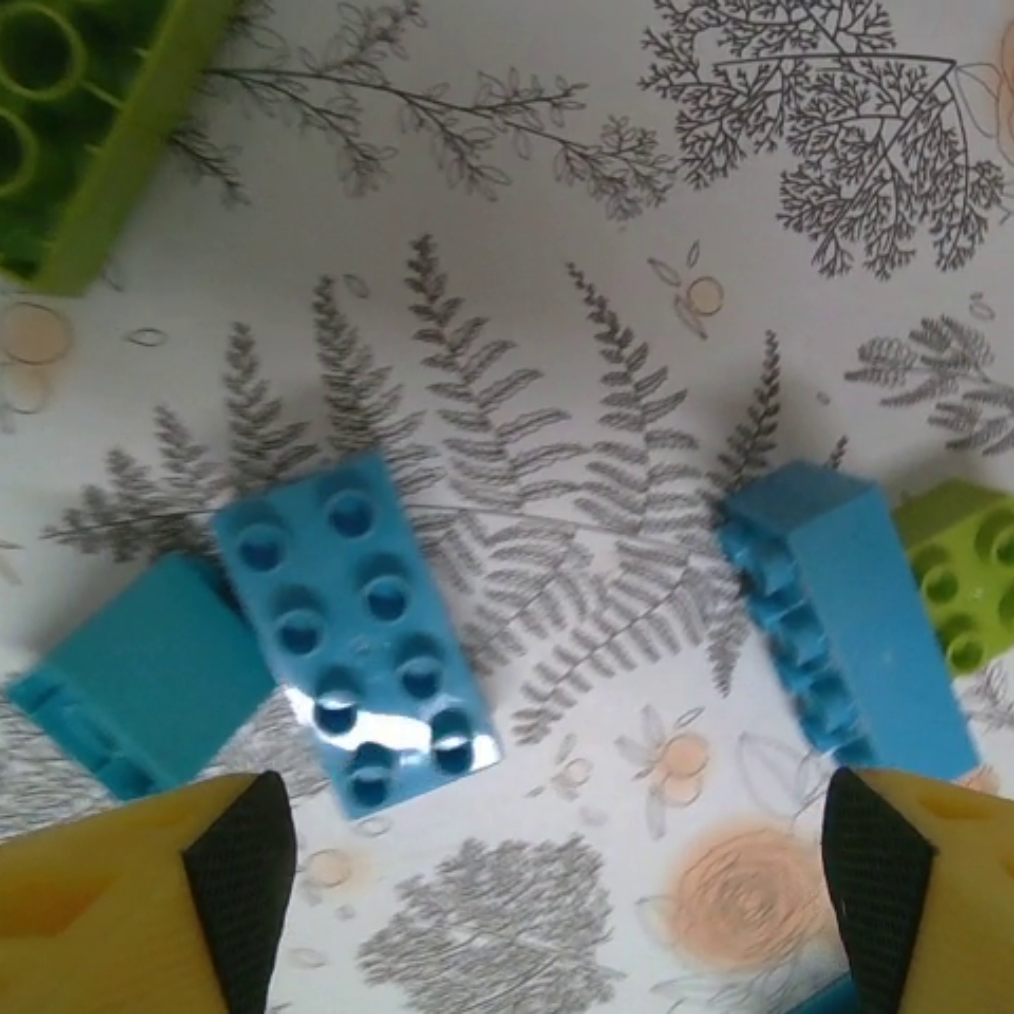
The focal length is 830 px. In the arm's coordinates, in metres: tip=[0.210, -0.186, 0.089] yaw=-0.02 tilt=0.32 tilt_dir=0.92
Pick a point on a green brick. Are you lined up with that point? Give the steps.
Green brick: at (964, 533)
Spot straight below the gripper: (480, 602)
Error right in the picture ≈ 0.094 m
Error up in the picture ≈ 0.014 m
Picture right, in the arm's axes = (cos(yaw), sin(yaw)) = (cos(-0.02), sin(-0.02)) = (1.000, -0.020)
Picture up, in the arm's axes = (-sin(yaw), cos(yaw)) = (0.020, 1.000)
Move = error right × picture right + error up × picture up = 0.094 × (1.000, -0.020) + 0.014 × (0.020, 1.000) = (0.094, 0.012) m
Goal = tip + move = (0.210, -0.186) + (0.094, 0.012) = (0.304, -0.174) m
Distance to move = √(0.094² + 0.012²) = 0.095 m
Lined up (within 0.02 m)? 0.095 ≥ 0.02, so no
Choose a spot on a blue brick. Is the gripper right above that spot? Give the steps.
Blue brick: at (326, 565)
Spot straight below the gripper: (480, 602)
Error right in the picture ≈ -0.028 m
Error up in the picture ≈ 0.014 m
Picture right, in the arm's axes = (cos(yaw), sin(yaw)) = (cos(-0.02), sin(-0.02)) = (1.000, -0.020)
Picture up, in the arm's axes = (-sin(yaw), cos(yaw)) = (0.020, 1.000)
Move = error right × picture right + error up × picture up = -0.028 × (1.000, -0.020) + 0.014 × (0.020, 1.000) = (-0.028, 0.015) m
Goal = tip + move = (0.210, -0.186) + (-0.028, 0.015) = (0.182, -0.171) m
Distance to move = √((-0.028)² + 0.015²) = 0.032 m
Lined up (within 0.02 m)? 0.032 ≥ 0.02, so no
